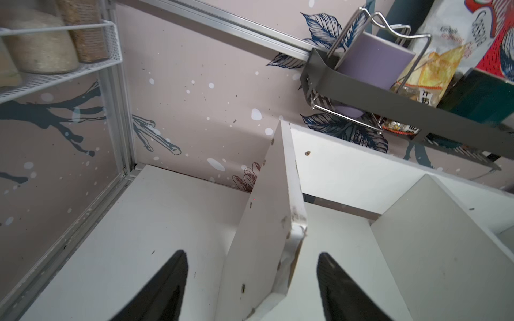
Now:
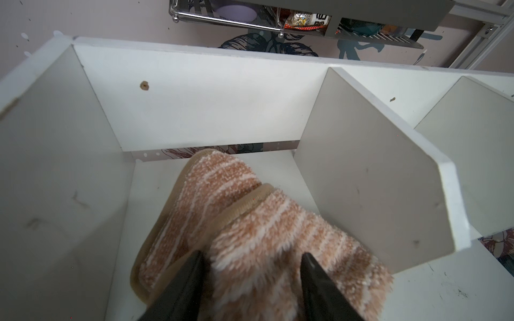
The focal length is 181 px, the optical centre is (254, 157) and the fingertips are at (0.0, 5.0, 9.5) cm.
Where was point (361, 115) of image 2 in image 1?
[451, 217]
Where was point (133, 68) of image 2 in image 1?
[308, 144]
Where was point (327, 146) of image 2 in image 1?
[412, 229]
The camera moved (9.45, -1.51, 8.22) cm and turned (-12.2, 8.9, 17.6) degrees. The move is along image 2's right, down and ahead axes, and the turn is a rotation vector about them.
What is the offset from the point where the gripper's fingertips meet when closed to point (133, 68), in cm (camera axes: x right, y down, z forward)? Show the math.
Same point in image 1: (308, 144)
Lens distortion: small
Without the rotation = (308, 144) rotated by (12.2, -8.9, -17.6) degrees = (268, 94)
Disparity in x = 268 - 133 = 135 px
Pixels from centre = 268 - 254 = 14 px
Depth = (focal length * move right - pixels from centre * move ahead) / disparity = (181 * 9.45 - 14 * 8.22) / 135 = (1710.45 - 115.08) / 135 = 1595.37 / 135 = 11.8 cm
Right of the camera ≈ -7.8 cm
Down from the camera ≈ -5.5 cm
Offset = (right, down, depth) - fingertips = (-7.8, -5.5, 11.8) - (0.0, 5.0, 9.5) = (-7.8, -10.5, 2.3) cm
Between the fingers? no
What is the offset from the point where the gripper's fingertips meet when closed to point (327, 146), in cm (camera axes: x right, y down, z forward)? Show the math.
Same point in image 1: (412, 229)
Lens distortion: small
Without the rotation = (412, 229) rotated by (12.2, -8.9, -17.6) degrees = (371, 143)
Disparity in x = 371 - 327 = 44 px
Pixels from centre = 371 - 254 = 117 px
Depth = (focal length * move right - pixels from centre * move ahead) / disparity = (181 * 9.45 - 117 * 8.22) / 44 = (1710.45 - 961.74) / 44 = 748.71 / 44 = 17.0 cm
Right of the camera = (x - centre x) * depth / focal length = (327 - 254) * 17.0 / 181 = 6.9 cm
Down from the camera = (y - centre y) * depth / focal length = (146 - 157) * 17.0 / 181 = -1.0 cm
Offset = (right, down, depth) - fingertips = (6.9, -1.0, 17.0) - (0.0, 5.0, 9.5) = (6.9, -6.0, 7.5) cm
Between the fingers? no
